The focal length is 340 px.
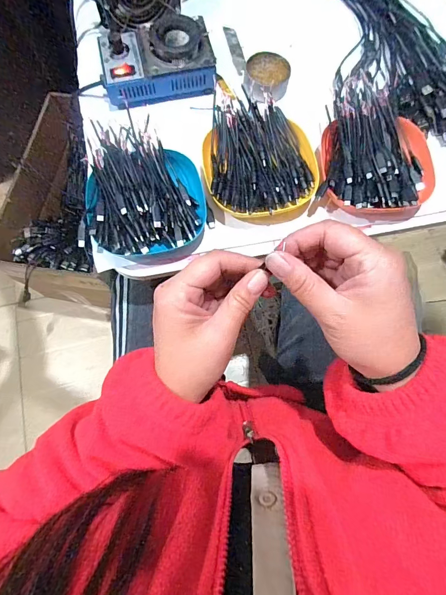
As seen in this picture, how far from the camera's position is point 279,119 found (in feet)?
1.45

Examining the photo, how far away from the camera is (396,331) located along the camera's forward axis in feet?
0.72

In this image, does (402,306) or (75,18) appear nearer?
(402,306)

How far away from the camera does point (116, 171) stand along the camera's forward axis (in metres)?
0.41

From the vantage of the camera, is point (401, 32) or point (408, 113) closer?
point (408, 113)

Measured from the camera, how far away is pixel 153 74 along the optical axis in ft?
1.48

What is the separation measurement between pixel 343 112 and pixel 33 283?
806 mm

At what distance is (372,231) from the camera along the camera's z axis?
43.4cm

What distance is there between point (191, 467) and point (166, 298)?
0.424 feet

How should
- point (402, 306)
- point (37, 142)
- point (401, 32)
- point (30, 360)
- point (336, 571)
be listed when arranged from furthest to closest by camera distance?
point (30, 360)
point (37, 142)
point (401, 32)
point (402, 306)
point (336, 571)

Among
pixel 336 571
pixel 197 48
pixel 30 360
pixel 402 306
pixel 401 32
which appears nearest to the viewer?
pixel 336 571

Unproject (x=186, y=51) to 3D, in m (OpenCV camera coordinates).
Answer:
(-0.048, -0.326, 0.458)

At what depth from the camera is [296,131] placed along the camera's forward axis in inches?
17.37

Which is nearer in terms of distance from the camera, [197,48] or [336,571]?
[336,571]

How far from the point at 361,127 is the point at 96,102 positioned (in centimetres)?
36.3

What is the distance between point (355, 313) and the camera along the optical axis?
0.22 meters

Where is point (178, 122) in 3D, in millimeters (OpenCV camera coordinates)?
(-58, -229, 453)

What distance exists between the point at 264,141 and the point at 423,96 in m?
0.24

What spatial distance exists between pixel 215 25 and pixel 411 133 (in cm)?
33.5

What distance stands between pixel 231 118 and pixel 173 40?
140mm

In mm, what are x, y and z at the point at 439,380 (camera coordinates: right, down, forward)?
(139, 53, 221)

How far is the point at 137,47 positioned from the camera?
0.46m

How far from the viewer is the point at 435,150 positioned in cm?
46.3
